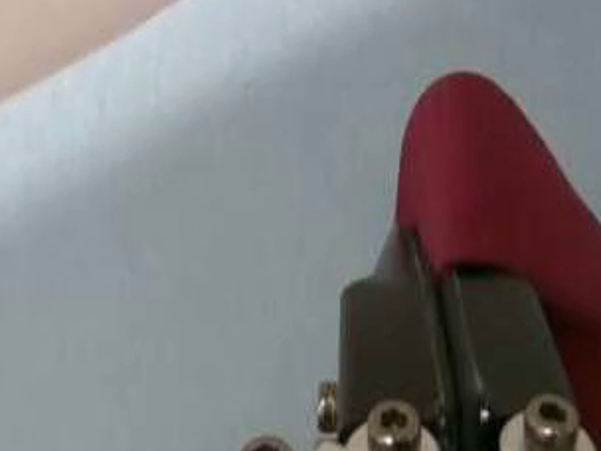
From where the picture was taken, the point at (346, 99) is about 19.4 inches away.
Measured from the camera, the closer of the point at (210, 396) and the point at (12, 208) is the point at (12, 208).
The distance between the lens and the point at (528, 275) is 5.0 inches.
From where the picture was taken, the point at (210, 360) is about 23.6 inches away.
